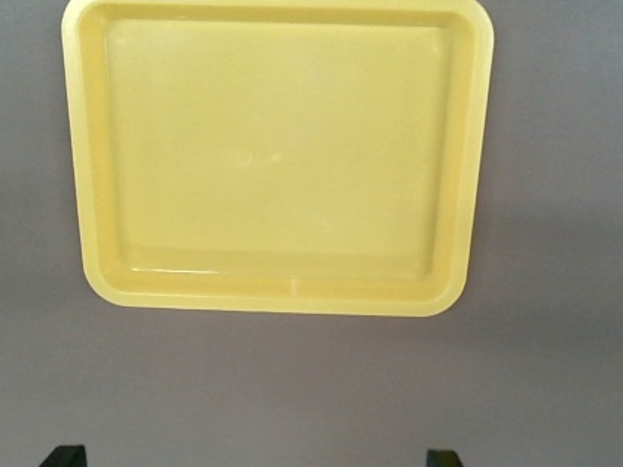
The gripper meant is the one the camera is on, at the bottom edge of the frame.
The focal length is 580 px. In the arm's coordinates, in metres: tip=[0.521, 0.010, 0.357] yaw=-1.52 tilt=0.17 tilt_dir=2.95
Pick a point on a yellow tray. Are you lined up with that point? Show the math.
Yellow tray: pixel (278, 139)
Where the gripper would land: (301, 206)
Offset right in the image ≈ -0.018 m
Offset up in the image ≈ 0.060 m
Image right, in the arm's axes = (cos(yaw), sin(yaw)) = (cos(-1.52), sin(-1.52)) = (0.051, -0.999)
Image up, in the arm's axes = (-sin(yaw), cos(yaw)) = (0.999, 0.051)
Move = offset right · image right + offset up · image up = -0.018 · (0.051, -0.999) + 0.060 · (0.999, 0.051) = (0.059, 0.021) m
Target = tip + move = (0.521, 0.010) + (0.059, 0.021) = (0.580, 0.031) m
Distance to move = √(0.059² + 0.021²) = 0.063 m
Lined up (within 0.02 m)? 0.063 ≥ 0.02, so no
